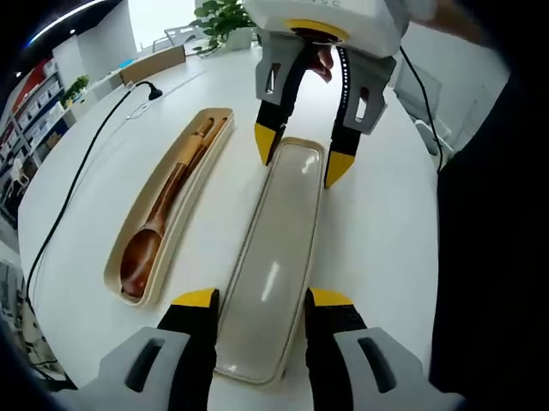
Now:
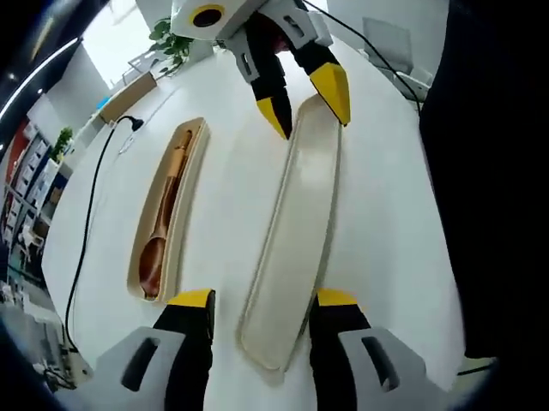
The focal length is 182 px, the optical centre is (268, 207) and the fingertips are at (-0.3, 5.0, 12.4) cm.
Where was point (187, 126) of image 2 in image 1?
[211, 113]
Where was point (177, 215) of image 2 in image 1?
[181, 212]
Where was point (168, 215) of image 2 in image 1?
[169, 207]
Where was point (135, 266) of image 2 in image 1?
[118, 254]
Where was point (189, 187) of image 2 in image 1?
[199, 183]
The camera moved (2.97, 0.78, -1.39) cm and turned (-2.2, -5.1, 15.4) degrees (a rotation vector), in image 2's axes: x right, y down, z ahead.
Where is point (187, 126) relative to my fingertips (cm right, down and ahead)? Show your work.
In image 1: (211, 113)
Lens distortion: too large to triangulate
Depth ≈ 23.3 cm
Right of the camera ≈ -12.2 cm
Down from the camera ≈ -12.1 cm
Offset = (right, down, depth) - fingertips = (-12.2, -12.1, 23.3) - (-0.3, 5.0, 12.4) = (-11.9, -17.1, 10.9) cm
Between the fingers? no
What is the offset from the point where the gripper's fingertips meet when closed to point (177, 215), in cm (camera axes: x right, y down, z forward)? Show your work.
In image 1: (181, 212)
Lens distortion: too large to triangulate
Depth ≈ 15.7 cm
Right of the camera ≈ -8.6 cm
Down from the camera ≈ 0.8 cm
Offset = (right, down, depth) - fingertips = (-8.6, 0.8, 15.7) - (-0.3, 5.0, 12.4) = (-8.3, -4.2, 3.3) cm
Between the fingers? no
